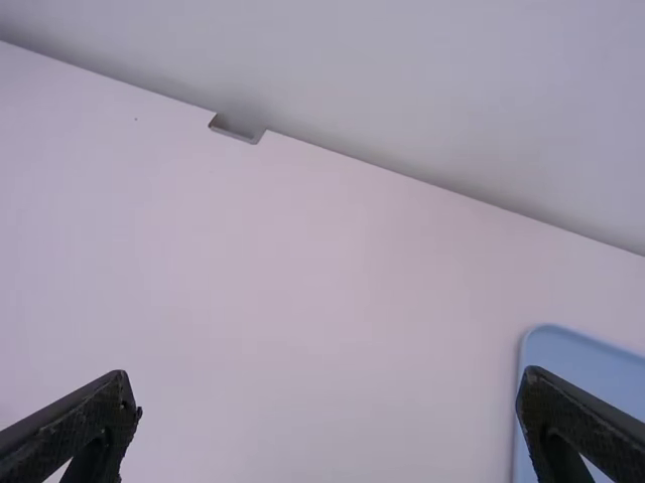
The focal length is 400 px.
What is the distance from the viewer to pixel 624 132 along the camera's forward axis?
1.238 ft

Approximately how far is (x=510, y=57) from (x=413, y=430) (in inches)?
13.35

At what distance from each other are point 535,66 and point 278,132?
0.981 ft

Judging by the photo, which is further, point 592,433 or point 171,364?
point 171,364

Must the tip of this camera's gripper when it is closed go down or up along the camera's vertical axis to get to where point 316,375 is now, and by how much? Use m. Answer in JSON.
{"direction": "down", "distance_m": 0.075}

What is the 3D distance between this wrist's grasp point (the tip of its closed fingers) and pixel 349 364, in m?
0.26

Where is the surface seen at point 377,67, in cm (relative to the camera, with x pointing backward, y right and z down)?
(-40.6, 5.5, -18.4)

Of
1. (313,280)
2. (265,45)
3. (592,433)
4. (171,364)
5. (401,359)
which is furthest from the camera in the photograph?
(265,45)

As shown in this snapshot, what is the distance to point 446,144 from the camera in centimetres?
45.1

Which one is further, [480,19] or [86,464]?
[480,19]

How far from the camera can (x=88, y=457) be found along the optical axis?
0.269ft

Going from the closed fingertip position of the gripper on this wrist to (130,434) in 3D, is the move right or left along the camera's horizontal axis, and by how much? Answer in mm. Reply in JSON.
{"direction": "left", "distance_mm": 47}

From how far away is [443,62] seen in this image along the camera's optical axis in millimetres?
381

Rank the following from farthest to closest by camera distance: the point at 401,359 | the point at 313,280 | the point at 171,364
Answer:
the point at 313,280, the point at 401,359, the point at 171,364

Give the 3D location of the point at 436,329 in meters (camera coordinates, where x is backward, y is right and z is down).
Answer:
(-0.373, 0.107, 0.079)

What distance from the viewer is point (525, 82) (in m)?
0.37

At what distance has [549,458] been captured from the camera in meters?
0.08

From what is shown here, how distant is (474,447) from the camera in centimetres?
32.0

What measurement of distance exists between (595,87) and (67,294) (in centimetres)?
50.5

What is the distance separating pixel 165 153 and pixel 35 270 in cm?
17.6

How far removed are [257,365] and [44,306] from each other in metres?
0.19

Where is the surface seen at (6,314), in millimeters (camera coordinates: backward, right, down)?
(-324, -263, 57)

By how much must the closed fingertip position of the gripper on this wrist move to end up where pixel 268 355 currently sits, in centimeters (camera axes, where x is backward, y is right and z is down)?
(-24.3, -4.8, 5.9)

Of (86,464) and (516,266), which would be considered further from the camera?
(516,266)

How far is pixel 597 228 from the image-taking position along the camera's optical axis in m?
0.48

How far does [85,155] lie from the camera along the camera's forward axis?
16.73 inches

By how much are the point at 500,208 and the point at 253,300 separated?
0.31 metres
